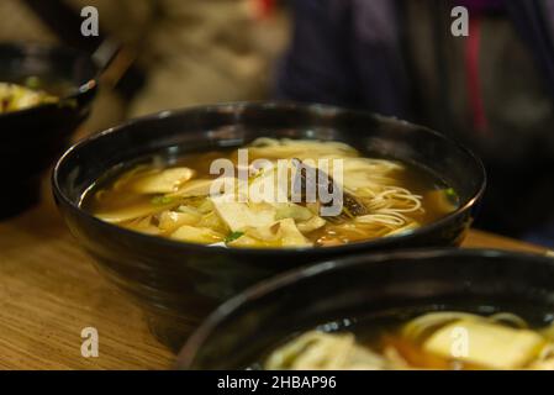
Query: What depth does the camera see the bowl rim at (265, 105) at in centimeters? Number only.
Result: 58.5
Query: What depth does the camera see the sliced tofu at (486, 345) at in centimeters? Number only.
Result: 42.1
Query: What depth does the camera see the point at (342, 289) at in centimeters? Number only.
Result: 42.5
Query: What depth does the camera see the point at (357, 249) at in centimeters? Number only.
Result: 43.7
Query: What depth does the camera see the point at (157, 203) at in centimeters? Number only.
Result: 54.0
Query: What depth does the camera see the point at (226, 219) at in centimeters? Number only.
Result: 49.5
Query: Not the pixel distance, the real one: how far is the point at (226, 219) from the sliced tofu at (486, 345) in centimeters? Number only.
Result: 12.8
